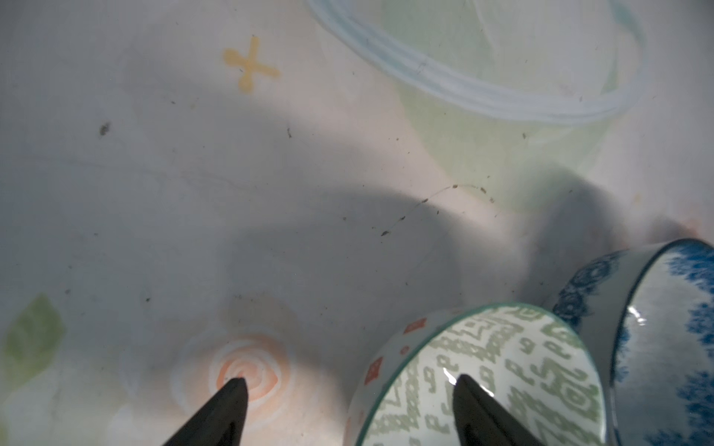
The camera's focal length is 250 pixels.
The approach depth from the fingertips to the patterned bowl at pixel (544, 395) is about 1.3 centimetres.
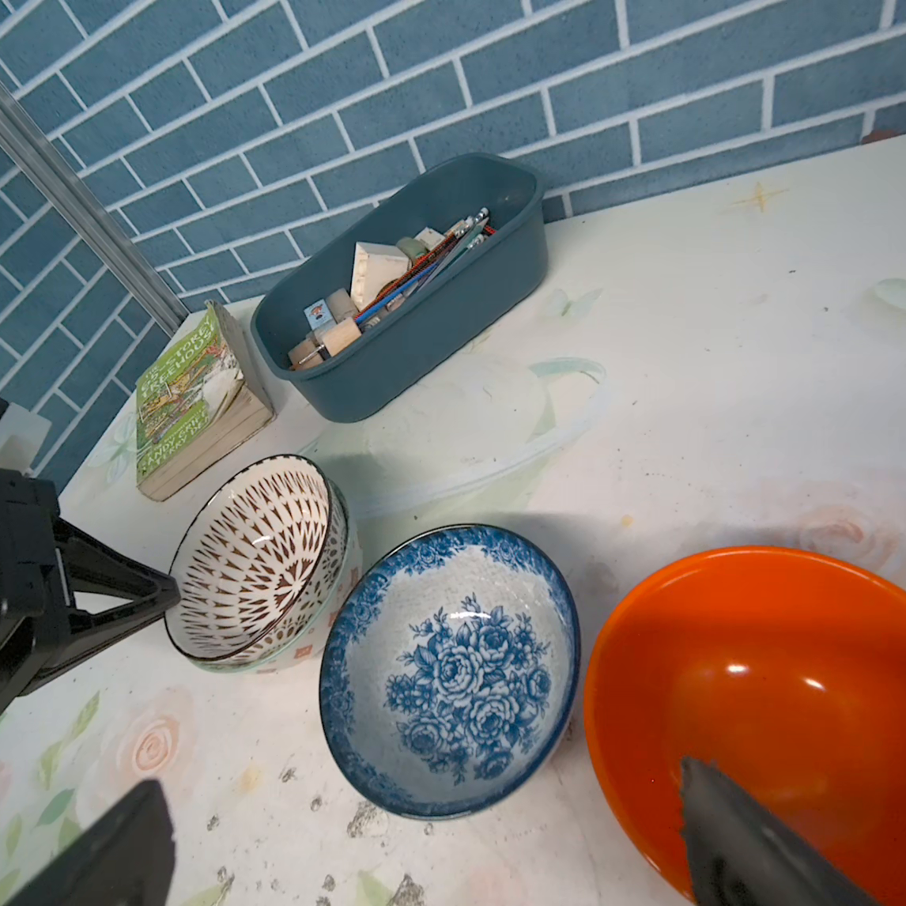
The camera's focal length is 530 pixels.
The approach depth from the fingertips to the plain orange bowl at pixel (768, 663) is about 9.4 centimetres.
